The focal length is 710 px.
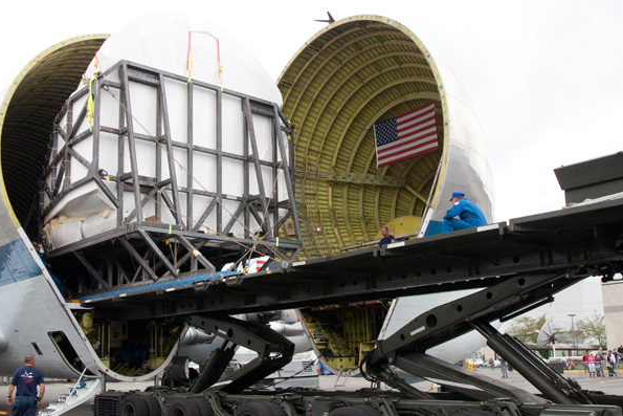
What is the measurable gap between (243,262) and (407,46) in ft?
20.3

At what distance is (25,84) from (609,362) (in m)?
28.6

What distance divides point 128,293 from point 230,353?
213cm

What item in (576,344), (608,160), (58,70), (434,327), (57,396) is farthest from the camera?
(576,344)

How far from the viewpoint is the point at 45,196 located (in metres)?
17.1

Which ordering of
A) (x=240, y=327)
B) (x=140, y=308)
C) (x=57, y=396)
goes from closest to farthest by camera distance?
(x=240, y=327) < (x=140, y=308) < (x=57, y=396)

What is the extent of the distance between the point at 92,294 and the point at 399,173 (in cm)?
824

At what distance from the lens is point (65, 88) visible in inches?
743

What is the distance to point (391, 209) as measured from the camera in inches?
743

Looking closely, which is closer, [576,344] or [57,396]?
[57,396]

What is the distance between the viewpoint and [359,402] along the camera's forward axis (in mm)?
9292

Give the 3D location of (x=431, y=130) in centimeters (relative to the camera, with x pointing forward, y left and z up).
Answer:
(1654, -279, 181)

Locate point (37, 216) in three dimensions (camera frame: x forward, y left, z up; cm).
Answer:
(1927, 741, -21)

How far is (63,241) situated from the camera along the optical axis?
15708 millimetres

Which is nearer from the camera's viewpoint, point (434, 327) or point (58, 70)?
point (434, 327)

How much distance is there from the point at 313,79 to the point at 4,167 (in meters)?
10.5

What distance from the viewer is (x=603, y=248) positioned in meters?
7.42

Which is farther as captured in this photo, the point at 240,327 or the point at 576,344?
the point at 576,344

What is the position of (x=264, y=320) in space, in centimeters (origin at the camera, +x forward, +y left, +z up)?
(1729, 113, -266)

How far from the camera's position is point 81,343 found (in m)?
14.5

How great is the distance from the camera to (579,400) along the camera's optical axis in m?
8.09

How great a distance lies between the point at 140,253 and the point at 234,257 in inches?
84.9

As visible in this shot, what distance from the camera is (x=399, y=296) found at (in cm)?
1016
